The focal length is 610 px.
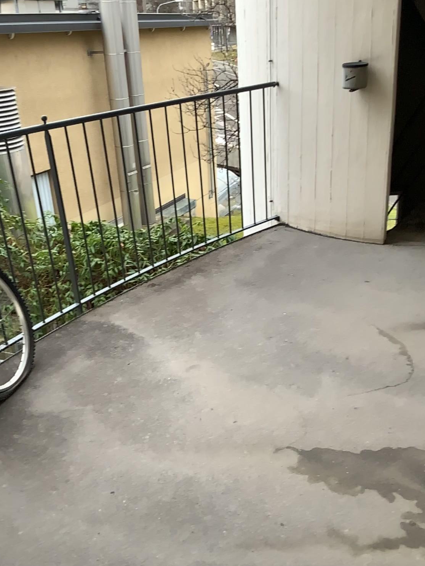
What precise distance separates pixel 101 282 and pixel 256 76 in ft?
6.41

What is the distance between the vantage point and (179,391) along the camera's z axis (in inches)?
101

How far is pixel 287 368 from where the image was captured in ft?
8.86

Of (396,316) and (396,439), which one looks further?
(396,316)

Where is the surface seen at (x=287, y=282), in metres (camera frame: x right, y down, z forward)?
(0.44, 0.00, 3.58)

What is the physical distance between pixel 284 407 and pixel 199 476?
51 centimetres

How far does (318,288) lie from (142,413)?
4.83 feet

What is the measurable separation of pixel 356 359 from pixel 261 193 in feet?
7.57

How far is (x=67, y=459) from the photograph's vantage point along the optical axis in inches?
85.5

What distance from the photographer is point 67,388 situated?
2615mm

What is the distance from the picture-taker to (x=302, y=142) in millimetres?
4192

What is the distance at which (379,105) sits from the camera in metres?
3.84

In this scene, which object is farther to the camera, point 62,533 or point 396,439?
point 396,439

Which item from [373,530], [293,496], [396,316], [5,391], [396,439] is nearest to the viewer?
[373,530]

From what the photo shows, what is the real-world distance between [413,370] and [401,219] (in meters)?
2.27

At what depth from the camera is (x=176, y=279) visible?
12.1 feet

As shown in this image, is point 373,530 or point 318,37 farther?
point 318,37

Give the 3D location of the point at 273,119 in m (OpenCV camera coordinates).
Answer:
(0.45, -1.22, 4.54)

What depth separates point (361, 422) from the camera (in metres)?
2.32

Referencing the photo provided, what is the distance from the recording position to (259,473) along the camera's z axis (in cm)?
207

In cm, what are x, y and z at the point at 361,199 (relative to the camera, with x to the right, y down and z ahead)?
(100, -56, 408)

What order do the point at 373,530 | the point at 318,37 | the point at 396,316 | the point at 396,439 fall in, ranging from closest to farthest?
the point at 373,530 → the point at 396,439 → the point at 396,316 → the point at 318,37

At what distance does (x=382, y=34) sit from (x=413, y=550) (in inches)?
118
